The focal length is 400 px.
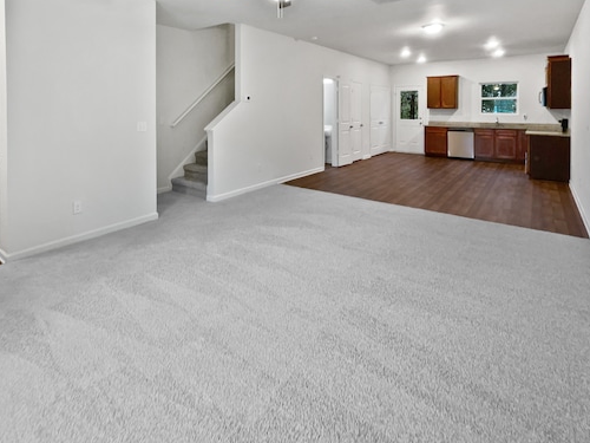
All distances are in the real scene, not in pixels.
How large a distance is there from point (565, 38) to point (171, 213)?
24.7 feet

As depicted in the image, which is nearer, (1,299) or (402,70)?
(1,299)

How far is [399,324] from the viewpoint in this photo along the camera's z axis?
2.57m

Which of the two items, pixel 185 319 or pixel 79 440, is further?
pixel 185 319

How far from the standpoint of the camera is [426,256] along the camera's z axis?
3759mm

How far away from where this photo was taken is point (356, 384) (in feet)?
6.59

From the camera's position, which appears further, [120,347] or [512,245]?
[512,245]

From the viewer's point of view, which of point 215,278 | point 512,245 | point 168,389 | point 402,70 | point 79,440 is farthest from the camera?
point 402,70

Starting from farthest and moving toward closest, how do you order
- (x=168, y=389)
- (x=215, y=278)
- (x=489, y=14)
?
(x=489, y=14) > (x=215, y=278) > (x=168, y=389)

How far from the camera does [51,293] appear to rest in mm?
2871

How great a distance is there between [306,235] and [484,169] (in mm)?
6115

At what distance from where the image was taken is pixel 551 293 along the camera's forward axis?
305cm

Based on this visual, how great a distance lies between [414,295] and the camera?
9.74 feet

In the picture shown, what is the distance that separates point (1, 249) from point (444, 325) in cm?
378

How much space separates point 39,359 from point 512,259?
369 centimetres

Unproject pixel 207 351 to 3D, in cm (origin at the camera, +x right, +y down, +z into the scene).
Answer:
(-49, 71, 223)

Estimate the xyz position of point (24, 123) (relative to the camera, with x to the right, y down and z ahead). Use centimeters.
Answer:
(-245, -89, 341)

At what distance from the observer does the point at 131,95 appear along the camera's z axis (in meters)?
4.30

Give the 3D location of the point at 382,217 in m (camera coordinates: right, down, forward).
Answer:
(1.07, -0.05, 5.02)

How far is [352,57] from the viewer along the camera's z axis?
9053 mm

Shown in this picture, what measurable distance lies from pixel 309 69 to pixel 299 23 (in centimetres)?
183

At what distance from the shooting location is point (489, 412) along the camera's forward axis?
1842 mm

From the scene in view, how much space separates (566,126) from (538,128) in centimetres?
124
